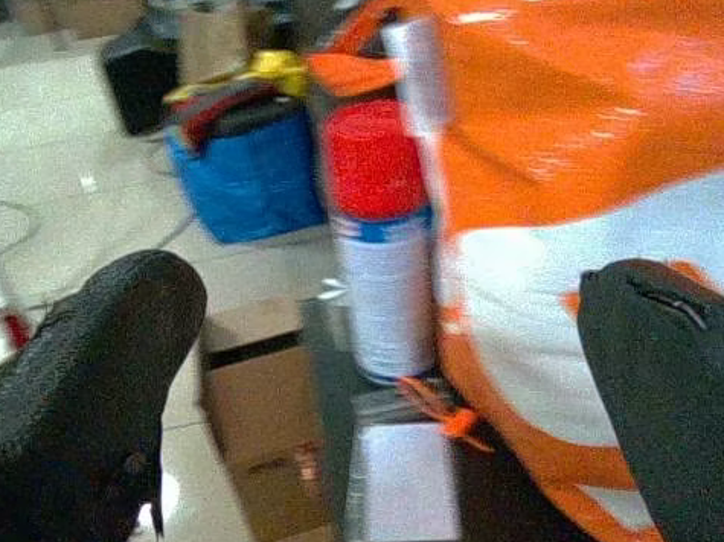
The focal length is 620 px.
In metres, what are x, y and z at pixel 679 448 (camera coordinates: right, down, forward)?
(0.039, 0.022, 0.077)

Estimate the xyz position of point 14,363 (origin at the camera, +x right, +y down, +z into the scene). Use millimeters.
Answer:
(-39, 10, 67)

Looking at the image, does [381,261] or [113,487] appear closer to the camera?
[113,487]

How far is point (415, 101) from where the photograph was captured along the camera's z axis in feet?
0.841

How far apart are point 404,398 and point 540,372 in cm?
15.6

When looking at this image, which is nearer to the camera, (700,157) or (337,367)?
(700,157)

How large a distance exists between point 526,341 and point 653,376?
0.667 ft

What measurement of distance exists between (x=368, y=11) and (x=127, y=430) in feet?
1.138

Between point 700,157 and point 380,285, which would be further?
point 380,285

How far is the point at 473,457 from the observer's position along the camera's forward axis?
0.393 metres

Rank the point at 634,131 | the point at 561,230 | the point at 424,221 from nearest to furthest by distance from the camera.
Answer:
the point at 634,131 → the point at 561,230 → the point at 424,221

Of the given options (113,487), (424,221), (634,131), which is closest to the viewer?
(113,487)

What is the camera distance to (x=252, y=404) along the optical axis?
87.0 centimetres

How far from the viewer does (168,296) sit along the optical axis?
90 mm

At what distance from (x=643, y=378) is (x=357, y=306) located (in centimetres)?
32.7

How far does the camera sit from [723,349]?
0.073 metres

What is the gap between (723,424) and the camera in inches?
2.76

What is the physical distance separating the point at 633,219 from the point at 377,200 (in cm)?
14.5

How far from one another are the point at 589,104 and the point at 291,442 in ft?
2.298

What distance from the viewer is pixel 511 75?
229 mm

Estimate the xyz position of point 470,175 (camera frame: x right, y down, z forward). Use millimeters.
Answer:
(47, -42, 271)

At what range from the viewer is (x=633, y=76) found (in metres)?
0.207

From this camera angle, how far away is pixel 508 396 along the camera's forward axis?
0.311 meters
